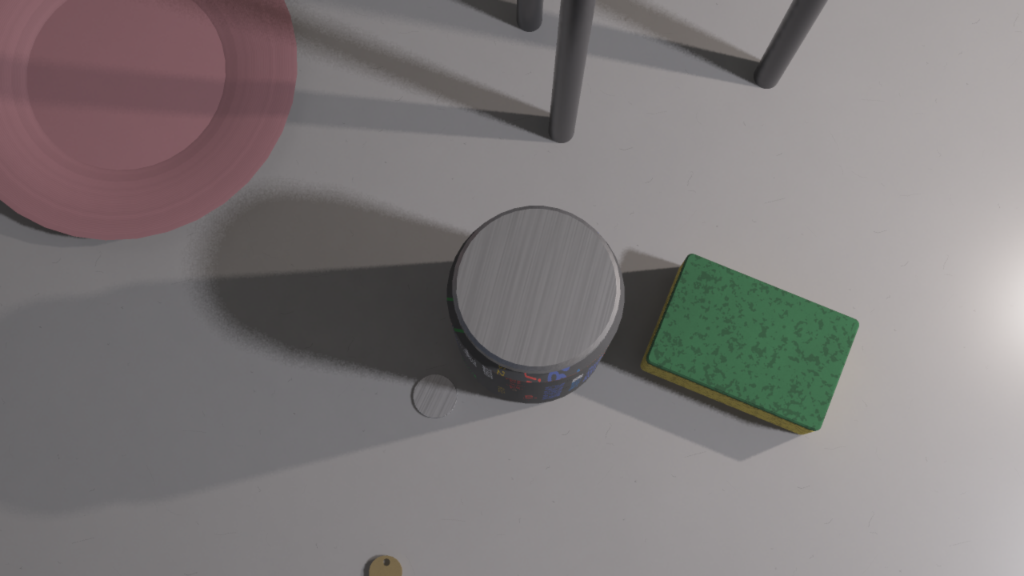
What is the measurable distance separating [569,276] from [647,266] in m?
0.158

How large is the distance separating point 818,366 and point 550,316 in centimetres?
18.2

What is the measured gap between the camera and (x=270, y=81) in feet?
2.633

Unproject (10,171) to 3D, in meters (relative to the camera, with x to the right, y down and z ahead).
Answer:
(-0.286, -0.066, 0.794)

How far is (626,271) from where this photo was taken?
0.797 metres

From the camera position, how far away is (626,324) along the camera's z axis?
0.792 m

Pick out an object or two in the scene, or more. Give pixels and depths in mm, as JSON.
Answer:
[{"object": "sponge", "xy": [750, 345], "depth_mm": 751}]

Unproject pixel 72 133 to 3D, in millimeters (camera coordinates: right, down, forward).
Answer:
(-255, -90, 806)

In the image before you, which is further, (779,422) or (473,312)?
(779,422)

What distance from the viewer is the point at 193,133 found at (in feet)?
2.646

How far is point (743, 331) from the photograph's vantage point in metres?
0.752

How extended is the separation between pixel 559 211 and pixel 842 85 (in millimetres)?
250

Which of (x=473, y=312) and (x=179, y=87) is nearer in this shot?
(x=473, y=312)

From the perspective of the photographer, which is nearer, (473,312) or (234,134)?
(473,312)

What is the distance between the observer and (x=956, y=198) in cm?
80.5

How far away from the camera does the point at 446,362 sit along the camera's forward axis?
78.9 cm

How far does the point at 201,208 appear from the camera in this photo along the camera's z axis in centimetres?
78.8

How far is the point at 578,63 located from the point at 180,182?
25.8 centimetres
